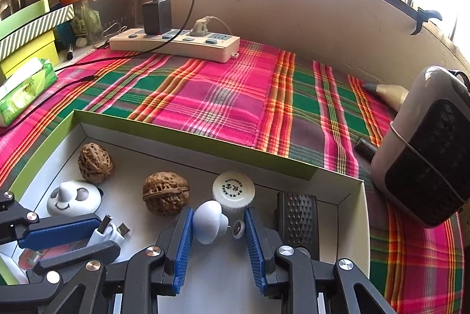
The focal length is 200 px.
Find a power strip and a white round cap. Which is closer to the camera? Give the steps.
Power strip: at (176, 43), depth ~ 27.8 cm
White round cap: at (233, 191), depth ~ 12.1 cm
Comparison: 12.1 < 27.8
Answer: white round cap
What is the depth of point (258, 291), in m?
0.101
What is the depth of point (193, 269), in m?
0.108
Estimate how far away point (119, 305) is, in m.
0.089
